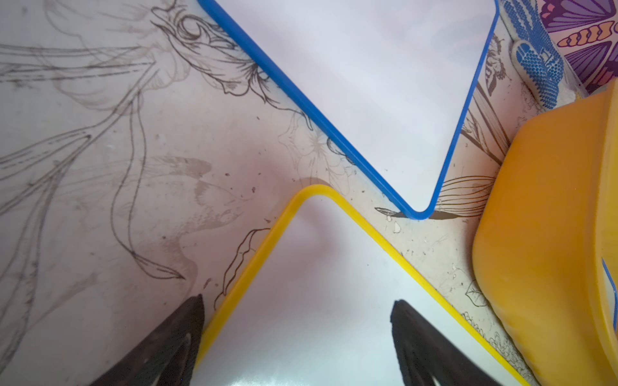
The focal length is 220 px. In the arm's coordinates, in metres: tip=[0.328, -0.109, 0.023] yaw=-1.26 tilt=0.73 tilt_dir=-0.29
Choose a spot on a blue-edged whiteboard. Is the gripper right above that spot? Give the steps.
Blue-edged whiteboard: at (376, 65)
Where the gripper would land: (284, 298)
Gap right in the image ~ 0.067 m
Gap up in the image ~ 0.138 m
Image right, in the arm's axes = (cos(yaw), sin(yaw)) = (cos(-1.26), sin(-1.26)) = (0.306, -0.952)
Image up, in the arm's axes = (-sin(yaw), cos(yaw)) = (0.952, 0.306)
Move = gap right * image right + gap up * image up = 0.067 * (0.306, -0.952) + 0.138 * (0.952, 0.306) = (0.152, -0.022) m
Target = tip + move = (0.328, -0.109) + (0.152, -0.022) = (0.480, -0.131) m
Length of the move = sqrt(0.152**2 + (-0.022)**2) = 0.154 m
Lined up (within 0.02 m)? 0.154 >= 0.02, so no
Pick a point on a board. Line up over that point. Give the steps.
Board: at (299, 327)
Where the gripper would land: (284, 298)
Gap right in the image ~ 0.008 m
Gap up in the image ~ -0.014 m
Image right, in the arm's axes = (cos(yaw), sin(yaw)) = (cos(-1.26), sin(-1.26)) = (0.306, -0.952)
Image up, in the arm's axes = (-sin(yaw), cos(yaw)) = (0.952, 0.306)
Move = gap right * image right + gap up * image up = 0.008 * (0.306, -0.952) + (-0.014) * (0.952, 0.306) = (-0.011, -0.012) m
Target = tip + move = (0.328, -0.109) + (-0.011, -0.012) = (0.317, -0.121) m
Length of the move = sqrt((-0.011)**2 + (-0.012)**2) = 0.016 m
Lined up already (within 0.02 m)? 0.016 < 0.02, so yes
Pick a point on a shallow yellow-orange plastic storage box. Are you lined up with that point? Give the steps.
Shallow yellow-orange plastic storage box: at (546, 239)
Where the gripper would land: (284, 298)
Gap right in the image ~ 0.161 m
Gap up in the image ~ 0.025 m
Image right, in the arm's axes = (cos(yaw), sin(yaw)) = (cos(-1.26), sin(-1.26)) = (0.306, -0.952)
Image up, in the arm's axes = (-sin(yaw), cos(yaw)) = (0.952, 0.306)
Move = gap right * image right + gap up * image up = 0.161 * (0.306, -0.952) + 0.025 * (0.952, 0.306) = (0.073, -0.146) m
Target = tip + move = (0.328, -0.109) + (0.073, -0.146) = (0.401, -0.255) m
Length of the move = sqrt(0.073**2 + (-0.146)**2) = 0.163 m
Lined up (within 0.02 m)? 0.163 >= 0.02, so no
